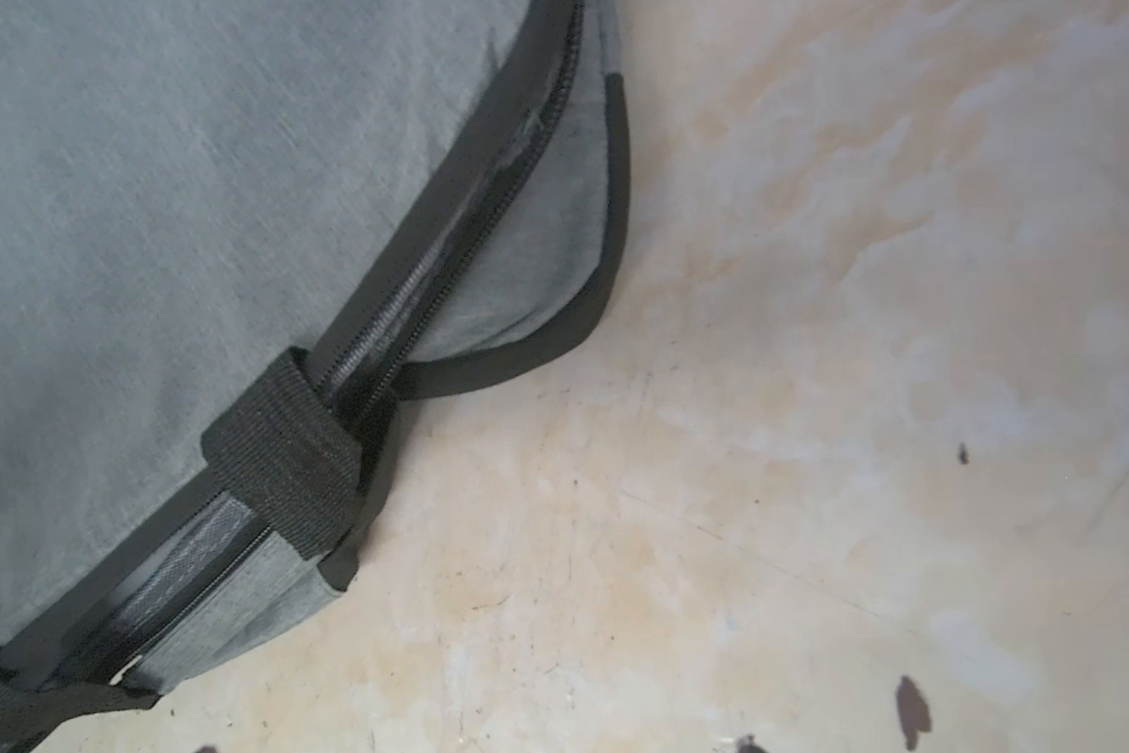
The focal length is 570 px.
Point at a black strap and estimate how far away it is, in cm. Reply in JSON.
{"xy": [282, 452], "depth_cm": 15.3}
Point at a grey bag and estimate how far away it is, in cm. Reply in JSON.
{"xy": [220, 187], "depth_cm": 16.4}
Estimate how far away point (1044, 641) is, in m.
0.138
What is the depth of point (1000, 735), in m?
0.141
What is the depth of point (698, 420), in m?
0.173
